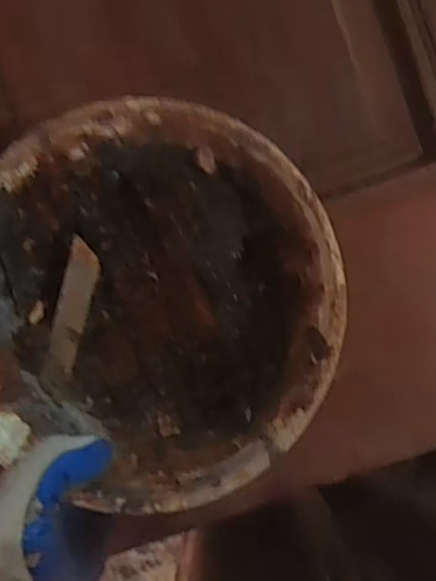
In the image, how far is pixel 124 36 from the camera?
40.0 cm

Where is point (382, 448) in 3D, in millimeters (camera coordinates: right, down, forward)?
(104, 99, 419)

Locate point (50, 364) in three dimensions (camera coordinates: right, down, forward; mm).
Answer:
(-99, 43, 385)

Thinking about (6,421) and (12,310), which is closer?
(6,421)

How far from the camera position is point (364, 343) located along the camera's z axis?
411mm

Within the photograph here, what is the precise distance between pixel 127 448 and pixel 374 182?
0.219 metres

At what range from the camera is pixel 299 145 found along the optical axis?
403 millimetres

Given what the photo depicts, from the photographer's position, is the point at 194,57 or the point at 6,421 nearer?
the point at 6,421

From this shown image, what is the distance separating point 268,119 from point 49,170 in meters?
0.137

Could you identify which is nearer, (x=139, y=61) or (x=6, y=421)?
(x=6, y=421)

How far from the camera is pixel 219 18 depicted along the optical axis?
394 millimetres

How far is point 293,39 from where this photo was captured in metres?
0.400

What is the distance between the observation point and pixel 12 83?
414mm

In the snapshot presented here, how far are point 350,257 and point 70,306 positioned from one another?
0.175 m

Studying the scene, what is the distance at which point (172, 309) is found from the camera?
40.0 cm

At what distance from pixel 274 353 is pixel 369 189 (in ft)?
0.393

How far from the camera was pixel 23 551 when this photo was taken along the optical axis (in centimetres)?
31.4

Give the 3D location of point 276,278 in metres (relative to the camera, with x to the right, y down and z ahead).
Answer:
(0.034, -0.007, 0.384)

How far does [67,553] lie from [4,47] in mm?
307

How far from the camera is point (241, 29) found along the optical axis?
1.299ft
